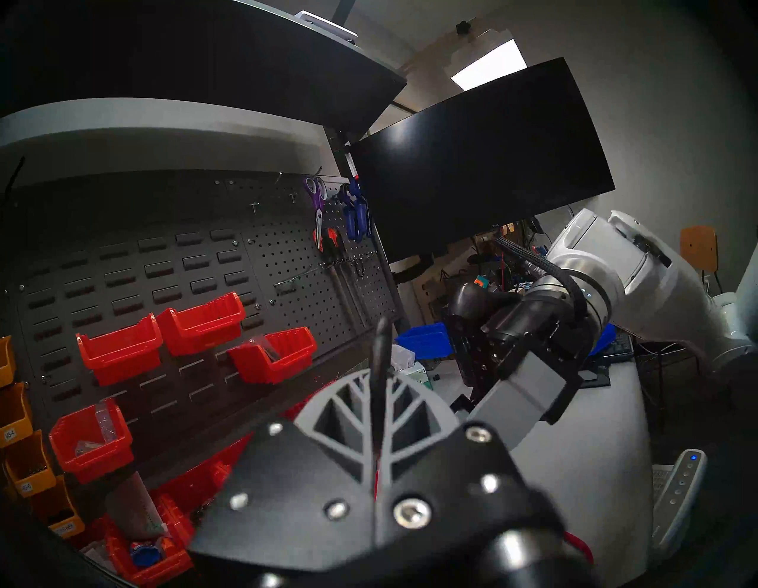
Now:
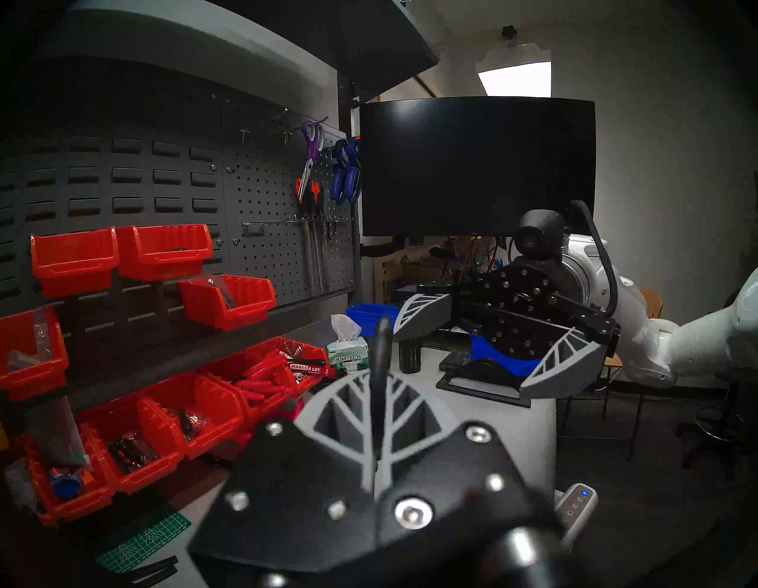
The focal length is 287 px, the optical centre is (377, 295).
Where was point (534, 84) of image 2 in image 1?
[508, 66]
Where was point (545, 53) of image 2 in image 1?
[505, 33]
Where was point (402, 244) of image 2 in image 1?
[430, 260]
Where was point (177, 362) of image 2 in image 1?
[243, 424]
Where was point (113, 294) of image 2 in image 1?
[171, 375]
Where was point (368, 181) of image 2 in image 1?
[376, 212]
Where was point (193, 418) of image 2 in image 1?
hidden
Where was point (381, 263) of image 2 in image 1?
[421, 285]
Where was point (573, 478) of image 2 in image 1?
[679, 446]
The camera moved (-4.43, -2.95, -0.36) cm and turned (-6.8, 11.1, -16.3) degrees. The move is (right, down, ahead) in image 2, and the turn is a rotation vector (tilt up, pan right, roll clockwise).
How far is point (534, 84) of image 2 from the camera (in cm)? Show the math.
Match in image 1: (508, 66)
Lens distortion: too large to triangulate
Depth by eye ≈ 103.4 cm
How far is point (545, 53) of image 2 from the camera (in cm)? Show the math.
Match in image 1: (505, 33)
Lens distortion: too large to triangulate
Depth by eye ≈ 87.2 cm
